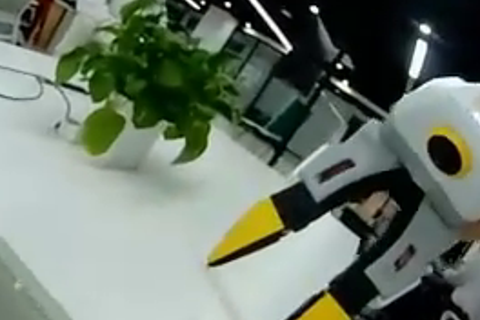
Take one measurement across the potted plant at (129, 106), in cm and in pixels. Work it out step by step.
Actual size ≈ 26.5 cm
Edge pixels: (84, 144), (201, 49)
Apparent size = √((201 - 84)² + (144 - 49)²) = 151 px
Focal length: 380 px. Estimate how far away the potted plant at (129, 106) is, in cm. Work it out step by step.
Depth = focal length × actual size / apparent size = 380 × 26.5 / 151 = 66.7 cm
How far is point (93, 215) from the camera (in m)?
0.519
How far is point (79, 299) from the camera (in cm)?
36.1
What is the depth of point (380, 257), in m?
0.186
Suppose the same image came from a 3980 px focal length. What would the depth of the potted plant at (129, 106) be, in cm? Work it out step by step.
Depth = focal length × actual size / apparent size = 3980 × 26.5 / 151 = 698.5 cm
